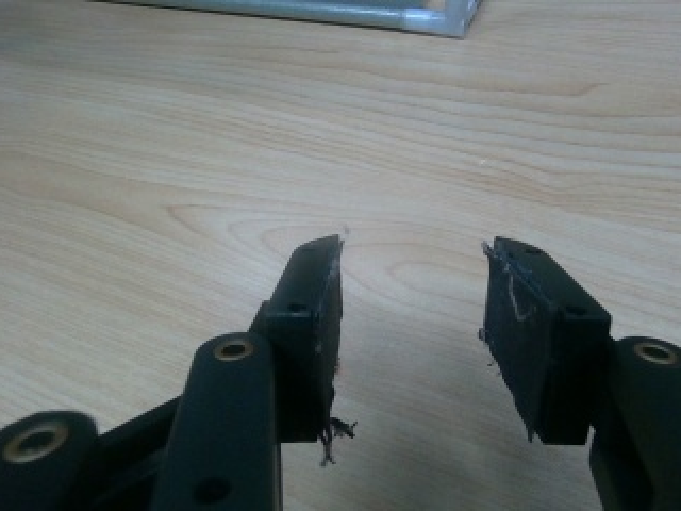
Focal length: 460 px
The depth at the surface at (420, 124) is 0.204 metres.
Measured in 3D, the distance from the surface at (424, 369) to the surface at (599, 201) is 0.092 metres.
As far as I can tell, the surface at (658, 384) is 0.060 metres from the camera.
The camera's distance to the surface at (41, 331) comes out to 0.165 metres.
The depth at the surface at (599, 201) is 0.163 metres.
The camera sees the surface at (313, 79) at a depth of 0.238 metres.
